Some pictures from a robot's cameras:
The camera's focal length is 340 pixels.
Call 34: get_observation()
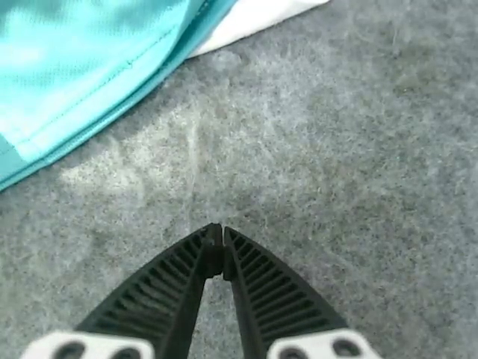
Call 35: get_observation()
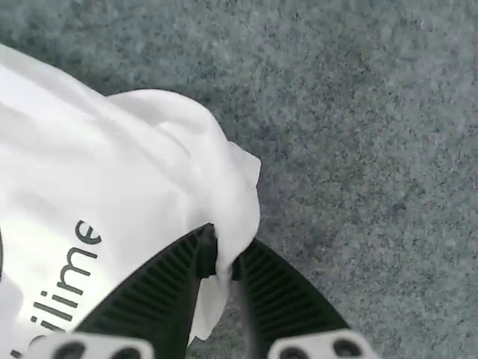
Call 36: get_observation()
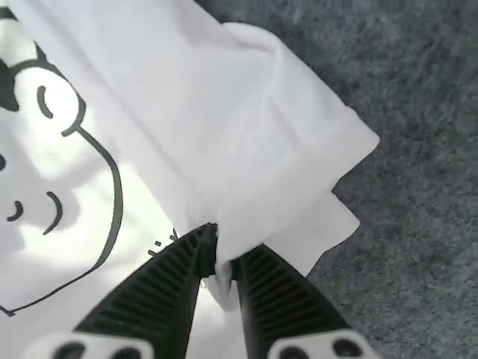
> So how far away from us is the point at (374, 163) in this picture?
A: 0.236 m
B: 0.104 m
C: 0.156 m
C: 0.156 m
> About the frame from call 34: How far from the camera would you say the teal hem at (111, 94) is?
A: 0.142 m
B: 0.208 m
A: 0.142 m
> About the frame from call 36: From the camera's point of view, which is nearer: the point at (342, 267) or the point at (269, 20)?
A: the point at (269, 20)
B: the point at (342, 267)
A: the point at (269, 20)
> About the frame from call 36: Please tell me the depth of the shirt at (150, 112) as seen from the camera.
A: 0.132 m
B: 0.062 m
A: 0.132 m
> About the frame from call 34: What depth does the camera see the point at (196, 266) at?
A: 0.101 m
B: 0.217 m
A: 0.101 m
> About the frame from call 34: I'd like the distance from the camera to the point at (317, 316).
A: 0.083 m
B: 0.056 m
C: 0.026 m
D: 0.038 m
A: 0.083 m
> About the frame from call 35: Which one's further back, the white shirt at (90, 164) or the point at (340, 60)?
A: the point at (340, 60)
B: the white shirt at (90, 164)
A: the point at (340, 60)
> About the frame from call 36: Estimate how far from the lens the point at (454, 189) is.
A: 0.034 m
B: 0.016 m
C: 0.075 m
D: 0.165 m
D: 0.165 m
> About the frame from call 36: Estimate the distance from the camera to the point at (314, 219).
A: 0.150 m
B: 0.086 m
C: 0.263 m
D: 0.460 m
A: 0.150 m
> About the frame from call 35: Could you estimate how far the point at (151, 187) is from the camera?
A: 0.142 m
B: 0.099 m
A: 0.142 m
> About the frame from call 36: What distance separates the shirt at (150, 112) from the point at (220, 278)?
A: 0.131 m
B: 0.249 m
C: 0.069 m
C: 0.069 m
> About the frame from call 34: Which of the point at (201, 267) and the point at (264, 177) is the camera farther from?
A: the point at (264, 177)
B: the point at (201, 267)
A: the point at (264, 177)
